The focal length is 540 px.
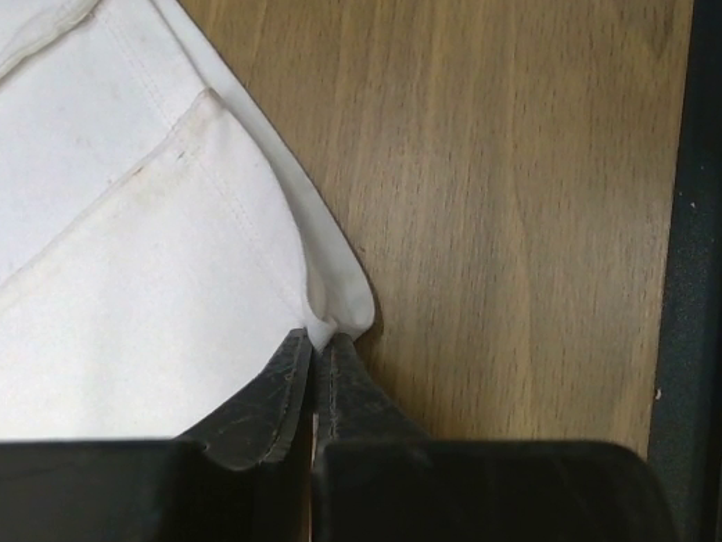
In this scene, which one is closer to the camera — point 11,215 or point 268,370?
point 268,370

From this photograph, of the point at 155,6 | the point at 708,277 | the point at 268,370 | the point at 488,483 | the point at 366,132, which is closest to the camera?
the point at 488,483

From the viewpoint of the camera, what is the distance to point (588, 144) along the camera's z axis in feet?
0.49

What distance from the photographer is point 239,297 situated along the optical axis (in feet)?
0.54

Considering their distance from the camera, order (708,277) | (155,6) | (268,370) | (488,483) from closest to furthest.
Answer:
(488,483), (268,370), (708,277), (155,6)

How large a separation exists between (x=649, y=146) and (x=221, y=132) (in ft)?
0.41

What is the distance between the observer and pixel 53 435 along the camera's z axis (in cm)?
17.4

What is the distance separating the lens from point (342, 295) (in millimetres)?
154

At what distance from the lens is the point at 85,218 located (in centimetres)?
18.3

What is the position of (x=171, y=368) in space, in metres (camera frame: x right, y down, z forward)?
(-0.059, 0.030, 0.166)

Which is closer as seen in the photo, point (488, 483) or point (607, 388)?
point (488, 483)

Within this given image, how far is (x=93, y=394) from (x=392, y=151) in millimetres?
123

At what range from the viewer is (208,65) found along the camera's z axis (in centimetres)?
18.1

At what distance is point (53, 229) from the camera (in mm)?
186

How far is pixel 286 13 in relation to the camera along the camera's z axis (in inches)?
6.99

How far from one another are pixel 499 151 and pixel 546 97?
0.065ft

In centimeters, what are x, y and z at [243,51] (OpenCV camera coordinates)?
(-3.9, -7.3, 18.0)

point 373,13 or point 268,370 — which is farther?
point 373,13

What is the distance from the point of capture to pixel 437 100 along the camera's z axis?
0.531ft

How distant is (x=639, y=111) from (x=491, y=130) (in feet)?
0.13

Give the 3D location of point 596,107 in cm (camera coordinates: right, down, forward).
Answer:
(6.5, -4.5, 15.1)

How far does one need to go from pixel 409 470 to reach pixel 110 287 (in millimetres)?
168

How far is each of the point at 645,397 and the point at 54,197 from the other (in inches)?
7.73
